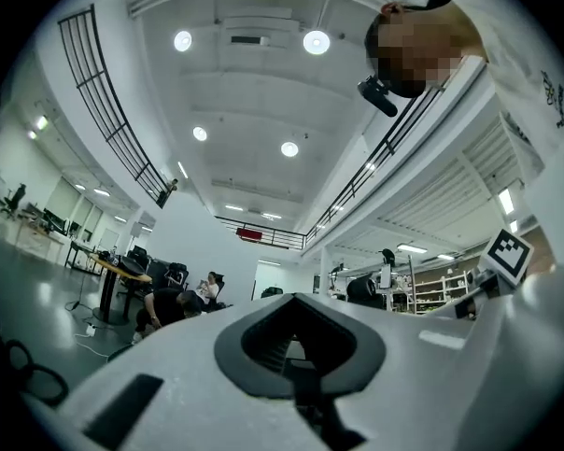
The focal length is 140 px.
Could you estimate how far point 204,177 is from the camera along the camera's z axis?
266.71 inches

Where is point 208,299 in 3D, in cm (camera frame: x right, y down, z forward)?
(-151.2, 150.3, 252.3)

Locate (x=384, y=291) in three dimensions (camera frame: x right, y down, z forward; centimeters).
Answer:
(128.2, 84.1, 142.9)

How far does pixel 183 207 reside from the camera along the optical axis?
4348mm

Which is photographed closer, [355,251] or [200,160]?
[355,251]

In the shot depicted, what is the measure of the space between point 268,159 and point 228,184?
299.8 cm

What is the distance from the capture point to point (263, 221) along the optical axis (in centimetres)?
949.1

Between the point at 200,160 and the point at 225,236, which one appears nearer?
the point at 225,236

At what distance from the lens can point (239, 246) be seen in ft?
13.83

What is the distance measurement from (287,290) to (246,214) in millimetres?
5533

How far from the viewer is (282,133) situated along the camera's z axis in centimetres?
449.8

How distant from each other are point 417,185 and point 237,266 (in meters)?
4.36

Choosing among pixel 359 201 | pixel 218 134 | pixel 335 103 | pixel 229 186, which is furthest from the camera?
pixel 229 186

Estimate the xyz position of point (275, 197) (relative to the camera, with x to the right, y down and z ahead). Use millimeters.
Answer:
(-336, -1542, 7640)

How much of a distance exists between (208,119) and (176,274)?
5287mm

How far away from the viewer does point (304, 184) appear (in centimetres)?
642.5

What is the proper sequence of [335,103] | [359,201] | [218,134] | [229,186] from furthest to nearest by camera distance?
[229,186]
[218,134]
[335,103]
[359,201]

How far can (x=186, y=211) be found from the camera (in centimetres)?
430.8

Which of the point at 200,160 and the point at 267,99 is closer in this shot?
the point at 267,99

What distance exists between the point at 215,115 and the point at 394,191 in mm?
5851

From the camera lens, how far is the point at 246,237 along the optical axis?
5.94 metres

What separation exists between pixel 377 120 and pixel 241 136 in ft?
14.93

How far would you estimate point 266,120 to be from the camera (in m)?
4.17
